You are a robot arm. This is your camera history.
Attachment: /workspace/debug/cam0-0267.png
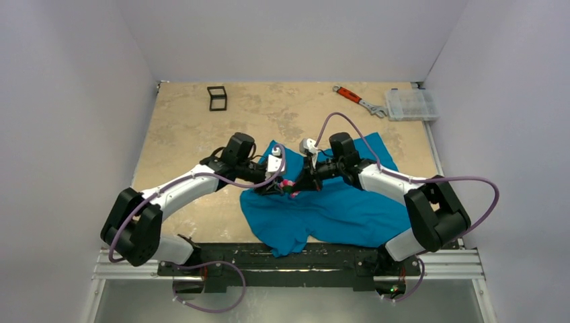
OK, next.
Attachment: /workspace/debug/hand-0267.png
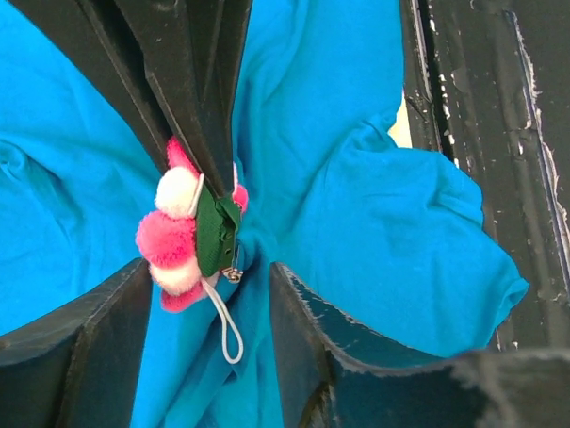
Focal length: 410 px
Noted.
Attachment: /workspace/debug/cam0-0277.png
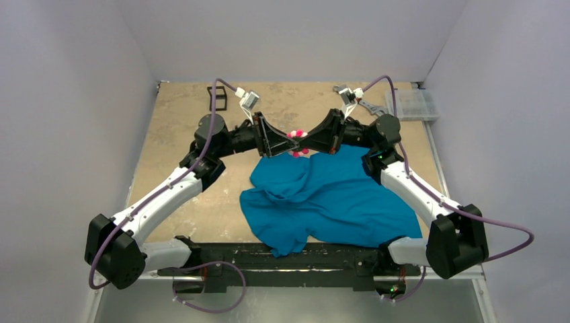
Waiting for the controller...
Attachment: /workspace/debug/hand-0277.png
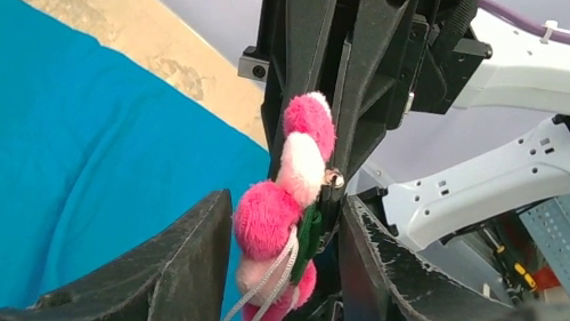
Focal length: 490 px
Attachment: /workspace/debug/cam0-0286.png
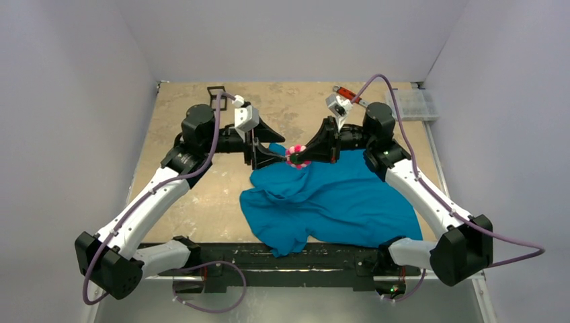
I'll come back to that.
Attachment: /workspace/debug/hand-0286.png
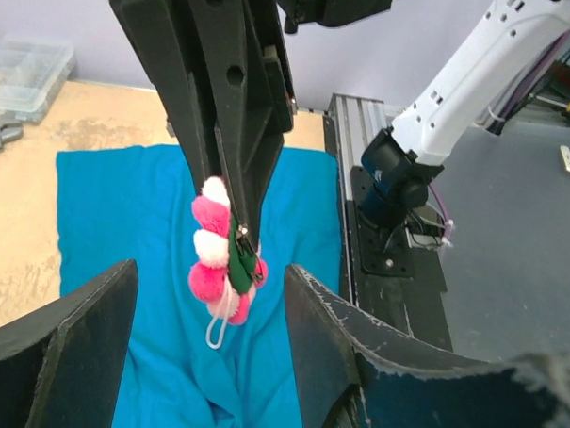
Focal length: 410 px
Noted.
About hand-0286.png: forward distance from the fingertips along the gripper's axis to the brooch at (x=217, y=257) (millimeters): 17
